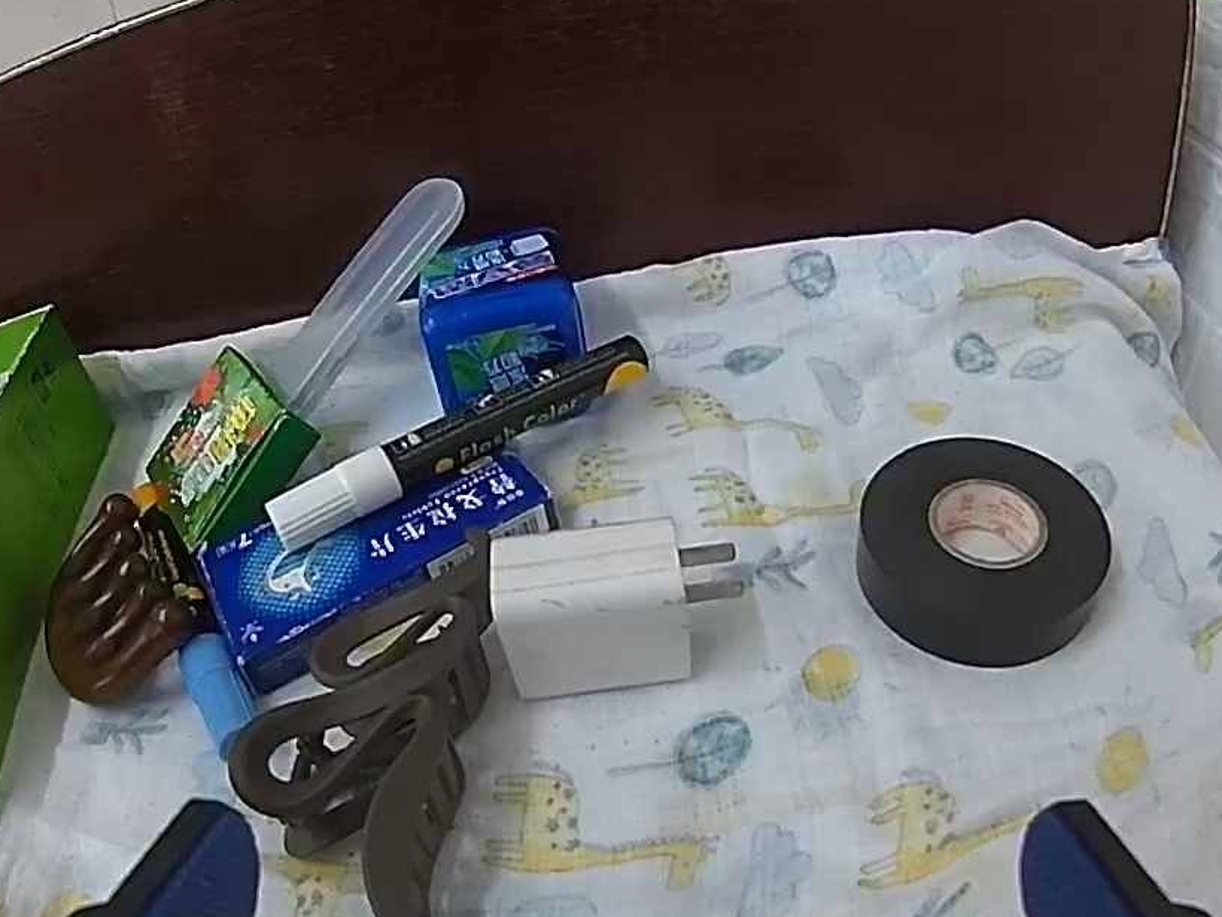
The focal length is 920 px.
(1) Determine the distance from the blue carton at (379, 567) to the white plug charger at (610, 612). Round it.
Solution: Best guess: 8 cm.
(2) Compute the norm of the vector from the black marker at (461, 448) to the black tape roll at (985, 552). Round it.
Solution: 16 cm
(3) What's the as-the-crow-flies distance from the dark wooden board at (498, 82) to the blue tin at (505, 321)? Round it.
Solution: 9 cm or so.
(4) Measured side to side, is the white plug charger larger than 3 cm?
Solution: Yes.
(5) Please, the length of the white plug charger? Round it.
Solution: Around 6 cm long.
